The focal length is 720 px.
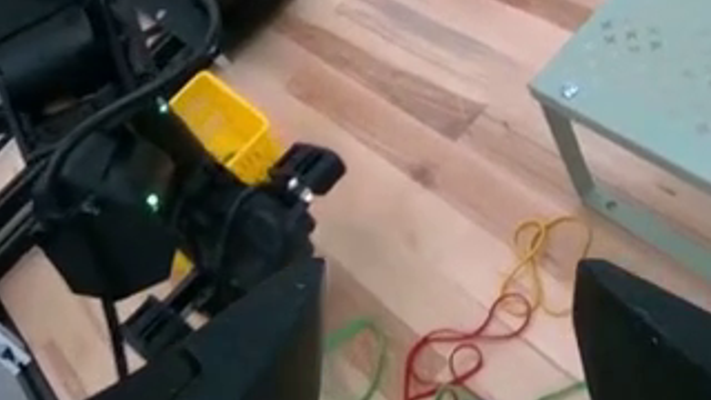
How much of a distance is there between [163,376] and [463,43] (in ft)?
1.883

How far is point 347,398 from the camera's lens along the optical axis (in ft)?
1.635

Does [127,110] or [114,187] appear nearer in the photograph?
[114,187]

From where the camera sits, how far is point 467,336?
0.484m

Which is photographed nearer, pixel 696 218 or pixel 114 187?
pixel 114 187

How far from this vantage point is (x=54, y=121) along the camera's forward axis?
1.273 feet

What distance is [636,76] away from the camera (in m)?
0.368

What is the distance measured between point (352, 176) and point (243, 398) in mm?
525

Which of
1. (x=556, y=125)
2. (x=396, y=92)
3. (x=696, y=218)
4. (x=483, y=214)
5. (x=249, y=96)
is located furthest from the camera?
(x=249, y=96)

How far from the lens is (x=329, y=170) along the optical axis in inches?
19.36

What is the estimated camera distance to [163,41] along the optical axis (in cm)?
75.7

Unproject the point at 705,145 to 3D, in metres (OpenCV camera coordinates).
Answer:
(0.166, -0.026, 0.334)

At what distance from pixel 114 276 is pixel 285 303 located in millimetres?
302

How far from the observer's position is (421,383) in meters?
0.483

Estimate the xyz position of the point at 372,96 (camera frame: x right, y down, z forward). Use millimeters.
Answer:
(15, -90, 626)

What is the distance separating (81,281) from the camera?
36.9 centimetres

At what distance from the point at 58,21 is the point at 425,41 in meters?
0.341

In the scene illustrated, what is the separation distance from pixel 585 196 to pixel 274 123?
29.4cm

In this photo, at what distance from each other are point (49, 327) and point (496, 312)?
399mm

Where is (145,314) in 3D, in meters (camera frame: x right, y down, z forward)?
(-0.131, 0.071, 0.461)

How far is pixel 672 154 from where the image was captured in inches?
13.34

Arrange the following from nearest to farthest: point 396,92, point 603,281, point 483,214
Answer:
point 603,281
point 483,214
point 396,92

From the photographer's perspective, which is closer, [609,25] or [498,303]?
[609,25]
